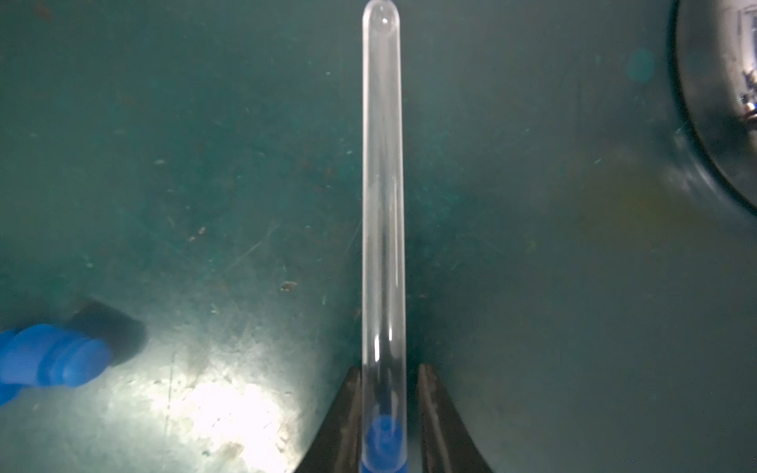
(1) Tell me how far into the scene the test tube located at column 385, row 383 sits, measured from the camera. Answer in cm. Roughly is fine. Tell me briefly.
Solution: The depth is 10 cm.
